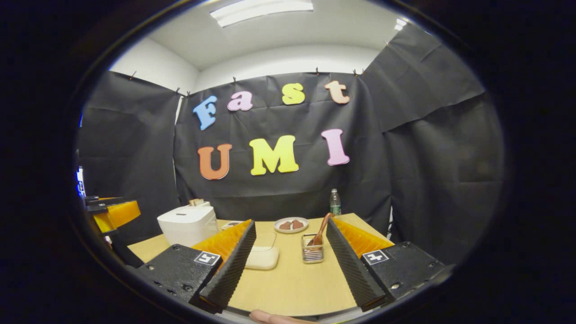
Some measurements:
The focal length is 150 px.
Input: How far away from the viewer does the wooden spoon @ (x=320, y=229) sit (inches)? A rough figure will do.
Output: 18 inches
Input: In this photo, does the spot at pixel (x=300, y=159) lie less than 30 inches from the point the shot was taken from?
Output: no
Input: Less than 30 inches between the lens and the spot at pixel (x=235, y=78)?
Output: no
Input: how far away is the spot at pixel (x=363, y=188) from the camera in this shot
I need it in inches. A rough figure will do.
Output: 40 inches
